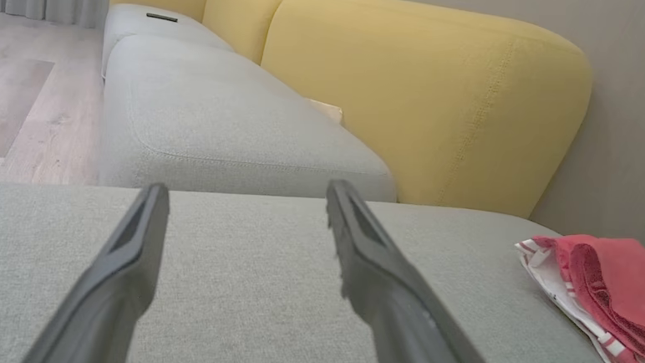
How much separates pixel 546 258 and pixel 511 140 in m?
0.439

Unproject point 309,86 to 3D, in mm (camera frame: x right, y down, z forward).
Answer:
(-43, -309, 1328)

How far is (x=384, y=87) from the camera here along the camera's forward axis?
3.335 feet

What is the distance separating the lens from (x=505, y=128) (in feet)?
2.754

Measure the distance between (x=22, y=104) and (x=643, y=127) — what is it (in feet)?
6.087

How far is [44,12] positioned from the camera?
2958 mm

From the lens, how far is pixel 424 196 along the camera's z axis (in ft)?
2.951

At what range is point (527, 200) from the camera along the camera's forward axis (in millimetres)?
975

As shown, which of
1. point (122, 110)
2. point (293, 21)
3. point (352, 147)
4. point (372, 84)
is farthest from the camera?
point (293, 21)

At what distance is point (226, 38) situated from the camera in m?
2.106

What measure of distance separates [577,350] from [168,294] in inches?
14.46

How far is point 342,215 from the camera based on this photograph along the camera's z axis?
9.6 cm

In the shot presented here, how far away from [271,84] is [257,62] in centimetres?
61.4

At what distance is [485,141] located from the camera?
33.09 inches

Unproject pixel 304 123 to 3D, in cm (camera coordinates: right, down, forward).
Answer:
(-4.1, -13.0, 91.5)

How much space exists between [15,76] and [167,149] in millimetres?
1580

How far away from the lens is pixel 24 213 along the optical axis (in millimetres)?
328

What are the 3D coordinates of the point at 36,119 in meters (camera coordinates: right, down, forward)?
(-1.038, -0.225, 1.314)

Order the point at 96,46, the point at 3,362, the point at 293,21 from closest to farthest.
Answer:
the point at 3,362 < the point at 293,21 < the point at 96,46

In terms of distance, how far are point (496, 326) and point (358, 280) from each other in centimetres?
36.3

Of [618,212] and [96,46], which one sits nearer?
[618,212]

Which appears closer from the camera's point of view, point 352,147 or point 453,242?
point 453,242

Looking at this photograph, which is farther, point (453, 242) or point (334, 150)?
point (334, 150)
